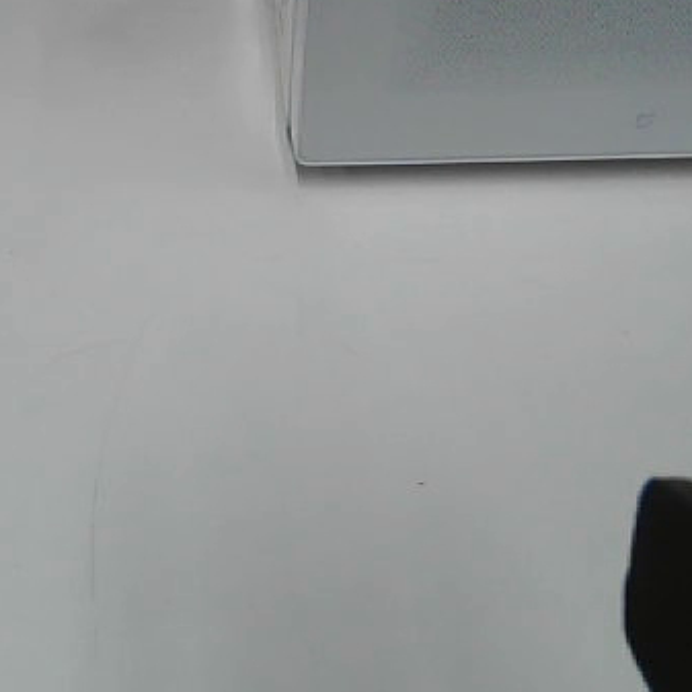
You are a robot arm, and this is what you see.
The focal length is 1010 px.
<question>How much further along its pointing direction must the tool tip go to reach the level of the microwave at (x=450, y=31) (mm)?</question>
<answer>~384 millimeters.</answer>
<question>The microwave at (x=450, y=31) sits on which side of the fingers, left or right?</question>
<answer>Right.</answer>
